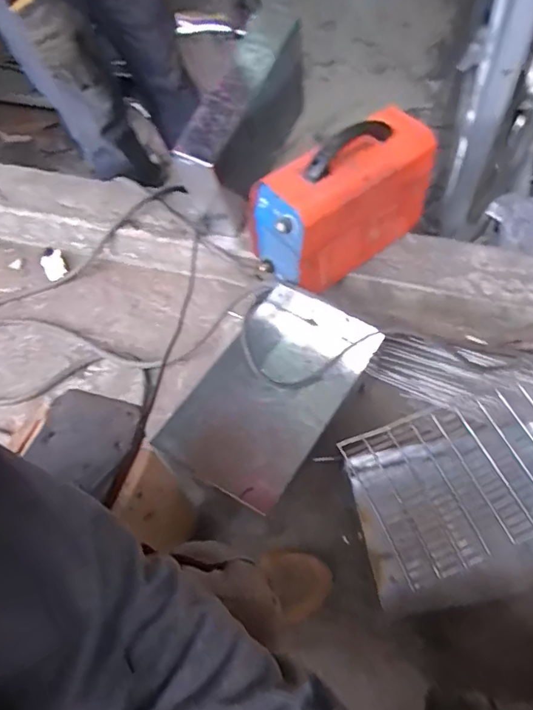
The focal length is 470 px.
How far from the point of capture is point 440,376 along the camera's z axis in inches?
35.68

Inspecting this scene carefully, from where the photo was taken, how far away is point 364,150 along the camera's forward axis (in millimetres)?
801

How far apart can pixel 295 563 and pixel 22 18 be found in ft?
3.28

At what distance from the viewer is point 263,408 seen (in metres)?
0.81

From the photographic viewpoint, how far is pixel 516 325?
2.951 ft

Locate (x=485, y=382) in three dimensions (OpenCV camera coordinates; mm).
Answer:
(429, 54, 889)

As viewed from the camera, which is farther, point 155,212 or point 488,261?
point 155,212

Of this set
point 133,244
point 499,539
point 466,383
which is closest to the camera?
point 499,539

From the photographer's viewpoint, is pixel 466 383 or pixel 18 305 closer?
pixel 466 383

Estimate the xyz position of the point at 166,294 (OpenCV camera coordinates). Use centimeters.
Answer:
(-22.4, -13.4, 109.6)

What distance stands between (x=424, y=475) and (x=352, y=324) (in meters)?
0.30

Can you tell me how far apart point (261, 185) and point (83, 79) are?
39.5cm

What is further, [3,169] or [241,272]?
[3,169]

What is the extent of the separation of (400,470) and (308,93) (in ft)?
6.01

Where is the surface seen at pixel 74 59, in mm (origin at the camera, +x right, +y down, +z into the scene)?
(-321, -498, 863)

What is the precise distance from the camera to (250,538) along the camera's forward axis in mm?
777

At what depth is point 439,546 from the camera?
597 mm

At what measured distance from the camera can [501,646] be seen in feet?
2.15

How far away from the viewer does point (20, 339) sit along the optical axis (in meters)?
1.07

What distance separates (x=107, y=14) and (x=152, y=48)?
4.87 inches

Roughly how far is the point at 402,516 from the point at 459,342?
0.45 m

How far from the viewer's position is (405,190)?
86.5 cm

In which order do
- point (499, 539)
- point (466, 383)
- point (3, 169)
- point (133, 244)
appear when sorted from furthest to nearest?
point (3, 169) > point (133, 244) > point (466, 383) > point (499, 539)
